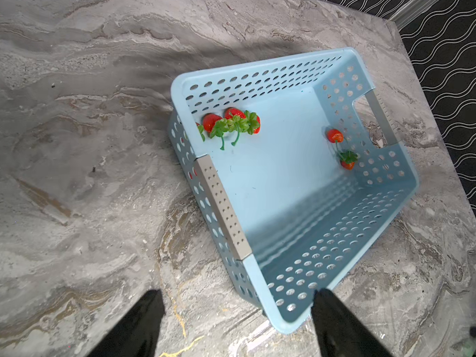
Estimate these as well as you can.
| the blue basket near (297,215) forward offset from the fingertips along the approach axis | 8 in |
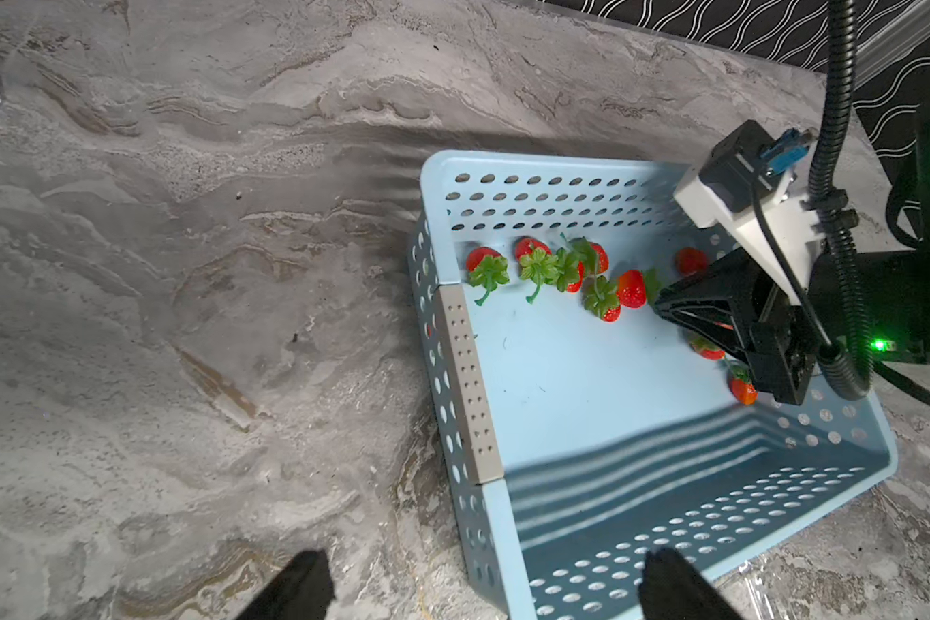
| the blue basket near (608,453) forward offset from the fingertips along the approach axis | 7 in |
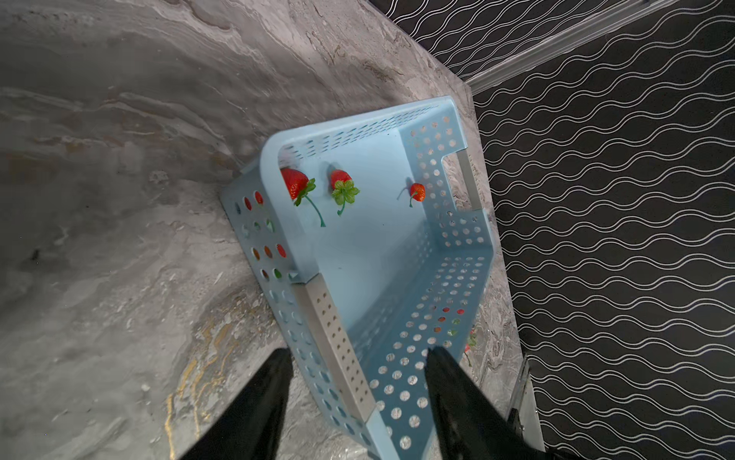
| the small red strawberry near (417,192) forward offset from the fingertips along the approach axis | 11 in |
